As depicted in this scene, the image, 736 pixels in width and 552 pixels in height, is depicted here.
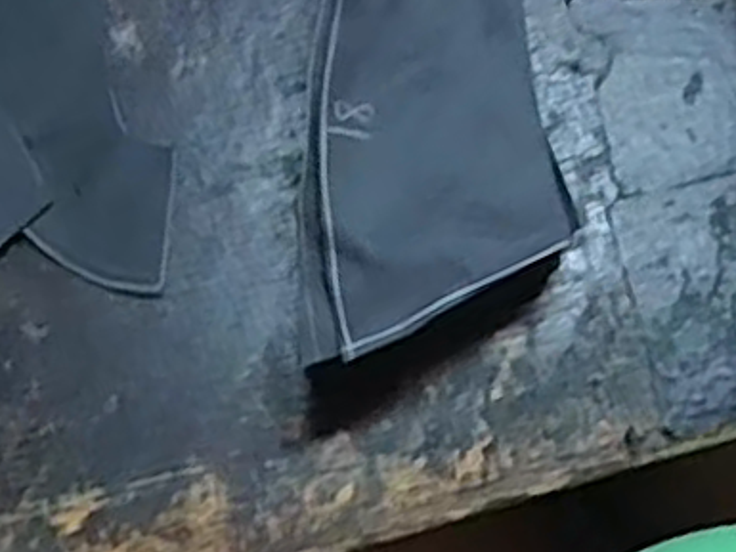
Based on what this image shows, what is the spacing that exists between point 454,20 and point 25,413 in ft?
0.581

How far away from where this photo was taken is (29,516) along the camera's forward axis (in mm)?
334

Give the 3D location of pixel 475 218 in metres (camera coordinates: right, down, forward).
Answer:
(0.031, -0.017, 0.322)

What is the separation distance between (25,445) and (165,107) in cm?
11.5

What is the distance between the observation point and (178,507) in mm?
335

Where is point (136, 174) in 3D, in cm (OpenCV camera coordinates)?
(-7.5, -3.3, 36.0)

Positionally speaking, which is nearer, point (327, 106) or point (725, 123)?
point (327, 106)

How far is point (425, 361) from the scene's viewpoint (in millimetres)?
347

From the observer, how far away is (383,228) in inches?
12.60

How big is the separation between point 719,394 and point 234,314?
0.152m

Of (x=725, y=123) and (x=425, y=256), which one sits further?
(x=725, y=123)

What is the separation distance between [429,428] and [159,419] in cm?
8.1

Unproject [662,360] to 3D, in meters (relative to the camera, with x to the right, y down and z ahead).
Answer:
(0.091, 0.026, 0.343)

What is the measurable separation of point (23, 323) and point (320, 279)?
0.099 meters

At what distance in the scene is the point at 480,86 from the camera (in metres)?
0.332

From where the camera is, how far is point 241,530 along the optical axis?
0.333 meters

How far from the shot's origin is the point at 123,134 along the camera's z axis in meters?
0.364

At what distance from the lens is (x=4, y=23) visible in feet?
1.218

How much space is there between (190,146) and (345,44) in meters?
0.066

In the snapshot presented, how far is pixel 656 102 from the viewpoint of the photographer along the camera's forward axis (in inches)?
14.45
